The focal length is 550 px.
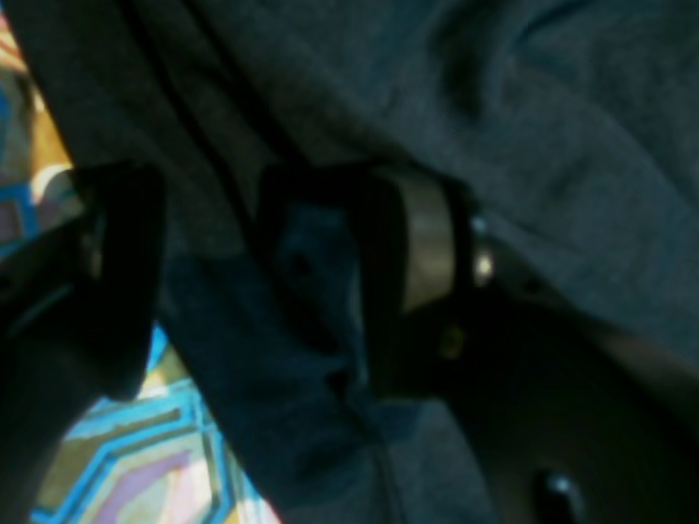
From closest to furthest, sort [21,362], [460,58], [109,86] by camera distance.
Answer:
[21,362] < [109,86] < [460,58]

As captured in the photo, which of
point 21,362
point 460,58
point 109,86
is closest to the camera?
point 21,362

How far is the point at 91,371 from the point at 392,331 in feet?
0.17

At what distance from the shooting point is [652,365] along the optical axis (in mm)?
69

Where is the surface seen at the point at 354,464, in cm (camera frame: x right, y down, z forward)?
(0.1, 5.1, 14.2)

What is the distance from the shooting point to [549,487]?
7.7 cm

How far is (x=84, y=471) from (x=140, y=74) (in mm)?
85

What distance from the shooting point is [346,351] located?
4.96 inches

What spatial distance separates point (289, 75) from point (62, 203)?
53mm

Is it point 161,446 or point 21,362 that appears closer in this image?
point 21,362

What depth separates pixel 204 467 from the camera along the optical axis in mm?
127

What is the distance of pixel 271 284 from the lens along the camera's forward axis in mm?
118

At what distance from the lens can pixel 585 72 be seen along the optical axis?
0.15 m

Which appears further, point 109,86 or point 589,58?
point 589,58

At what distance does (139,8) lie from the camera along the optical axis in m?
0.10

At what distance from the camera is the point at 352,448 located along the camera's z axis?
141mm

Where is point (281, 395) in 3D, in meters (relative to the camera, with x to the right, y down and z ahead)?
(-0.016, 0.031, 0.127)

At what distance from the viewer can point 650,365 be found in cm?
6.9

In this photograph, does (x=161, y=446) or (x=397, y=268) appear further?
(x=161, y=446)

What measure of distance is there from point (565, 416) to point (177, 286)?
0.240 feet

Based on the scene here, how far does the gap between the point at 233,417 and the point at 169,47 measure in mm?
83

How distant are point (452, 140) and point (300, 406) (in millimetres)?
73

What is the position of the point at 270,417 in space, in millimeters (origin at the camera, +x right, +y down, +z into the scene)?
(-19, 37, 130)
